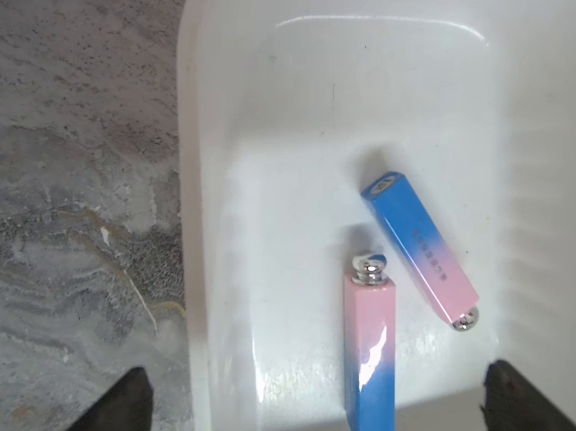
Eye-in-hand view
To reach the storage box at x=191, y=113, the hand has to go left.
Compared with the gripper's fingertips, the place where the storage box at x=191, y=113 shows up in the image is higher.
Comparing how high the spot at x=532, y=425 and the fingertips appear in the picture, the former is lower.
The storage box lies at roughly 0.105 metres from the camera.
